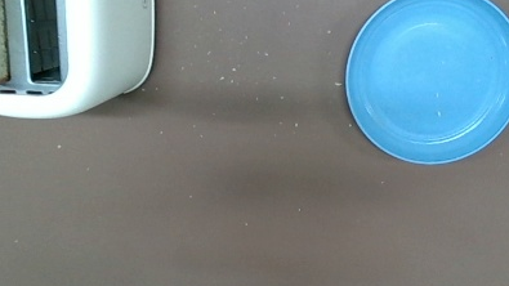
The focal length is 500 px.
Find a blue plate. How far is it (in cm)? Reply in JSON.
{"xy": [436, 71], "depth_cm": 56.3}
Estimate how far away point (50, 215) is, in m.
0.614
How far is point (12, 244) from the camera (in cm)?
62.4
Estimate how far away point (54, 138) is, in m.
0.589
